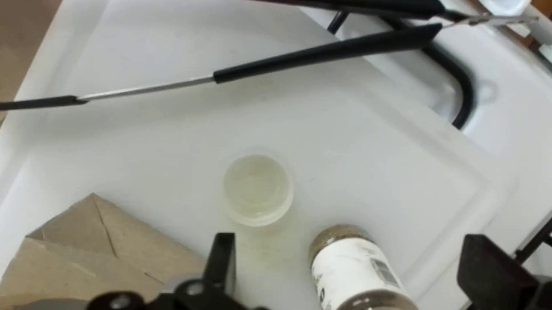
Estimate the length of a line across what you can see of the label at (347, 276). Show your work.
True size ≈ 4.1 cm
Endpoints: (316, 289), (387, 261)
Apparent size = sqrt((387 - 316)^2 + (289 - 261)^2) = 76 px
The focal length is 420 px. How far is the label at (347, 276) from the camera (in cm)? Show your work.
Distance from the camera = focal length * true size / apparent size = 420 * 4.1 / 76 = 22.7 cm
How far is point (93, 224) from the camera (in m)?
0.23
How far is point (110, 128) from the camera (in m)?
0.25
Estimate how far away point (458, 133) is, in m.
0.25
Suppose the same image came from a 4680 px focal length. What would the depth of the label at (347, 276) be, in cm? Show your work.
Distance from the camera = focal length * true size / apparent size = 4680 * 4.1 / 76 = 252.5 cm
